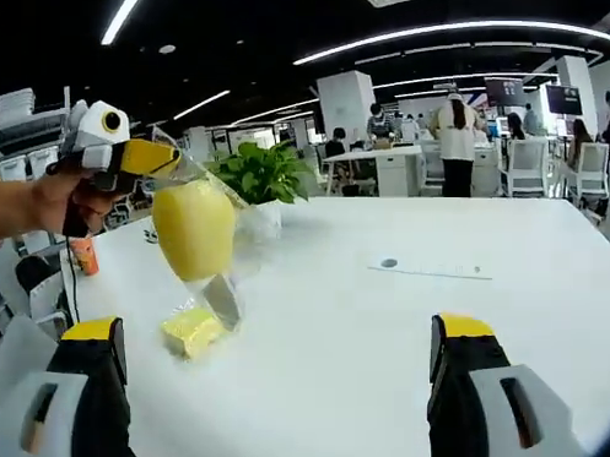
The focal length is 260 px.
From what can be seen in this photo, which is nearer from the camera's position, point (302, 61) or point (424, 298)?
point (424, 298)

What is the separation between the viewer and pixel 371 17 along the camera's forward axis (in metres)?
2.593

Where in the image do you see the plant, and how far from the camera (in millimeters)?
(262, 181), 767 millimeters

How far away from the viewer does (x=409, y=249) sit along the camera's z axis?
0.623 meters

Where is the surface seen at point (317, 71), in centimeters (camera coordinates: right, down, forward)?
(34.9, -346.8, 498.9)

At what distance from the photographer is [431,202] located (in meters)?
0.933

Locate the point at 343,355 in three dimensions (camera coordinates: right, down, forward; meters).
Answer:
(0.059, 0.188, 0.346)

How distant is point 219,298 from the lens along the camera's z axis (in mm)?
176

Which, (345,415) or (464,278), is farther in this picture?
(464,278)

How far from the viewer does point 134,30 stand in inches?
69.31

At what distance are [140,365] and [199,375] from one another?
0.391 ft

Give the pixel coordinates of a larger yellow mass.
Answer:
(193, 227)

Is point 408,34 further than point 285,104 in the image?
No

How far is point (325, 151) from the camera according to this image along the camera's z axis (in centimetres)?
414.4

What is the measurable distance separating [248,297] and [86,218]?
38.0 cm

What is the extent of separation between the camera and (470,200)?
0.869m

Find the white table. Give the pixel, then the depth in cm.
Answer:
(399, 347), 33.7 cm

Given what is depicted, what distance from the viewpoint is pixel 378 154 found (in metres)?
3.062

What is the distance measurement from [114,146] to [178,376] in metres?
0.340

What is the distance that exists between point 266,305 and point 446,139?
2.472m
